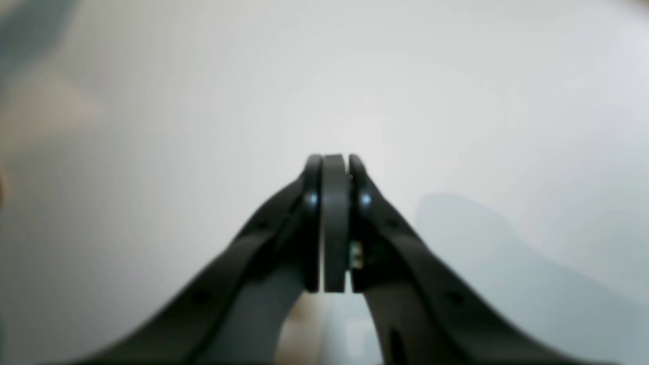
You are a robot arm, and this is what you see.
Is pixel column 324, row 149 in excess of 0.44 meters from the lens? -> No
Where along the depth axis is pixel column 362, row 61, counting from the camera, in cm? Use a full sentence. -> Along the camera's viewing axis, pixel column 362, row 61 is 20.3 centimeters out.
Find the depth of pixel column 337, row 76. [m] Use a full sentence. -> Along the camera's viewing axis, pixel column 337, row 76 is 0.211 meters out.
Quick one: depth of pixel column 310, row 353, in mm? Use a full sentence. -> Along the camera's viewing axis, pixel column 310, row 353 is 206 millimeters out.
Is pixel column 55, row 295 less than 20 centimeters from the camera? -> No
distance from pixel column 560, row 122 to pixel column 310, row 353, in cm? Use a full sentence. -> The vector from pixel column 560, row 122 to pixel column 310, row 353 has a length of 19.2 centimeters.
